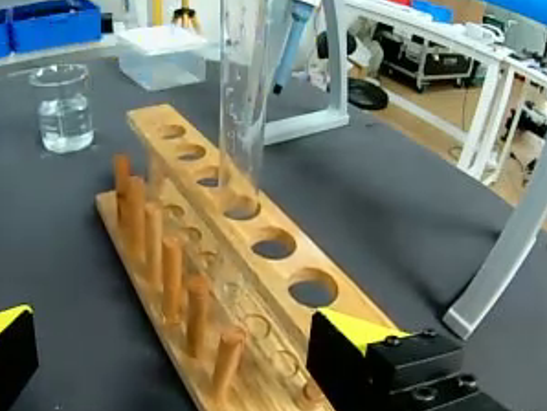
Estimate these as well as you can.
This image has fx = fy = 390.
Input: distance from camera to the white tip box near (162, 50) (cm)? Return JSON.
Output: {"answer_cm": 49.0}
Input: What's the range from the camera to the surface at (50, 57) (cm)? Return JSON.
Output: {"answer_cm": 175.0}
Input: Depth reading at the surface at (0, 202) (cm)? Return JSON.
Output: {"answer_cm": 28.6}
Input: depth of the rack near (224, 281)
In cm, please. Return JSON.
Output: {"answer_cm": 24.2}
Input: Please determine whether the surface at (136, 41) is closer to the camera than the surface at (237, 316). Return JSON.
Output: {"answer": false}
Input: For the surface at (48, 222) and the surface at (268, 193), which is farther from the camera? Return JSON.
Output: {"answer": "surface at (268, 193)"}
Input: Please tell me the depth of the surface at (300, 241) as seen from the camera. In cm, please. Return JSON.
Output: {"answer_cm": 18.0}
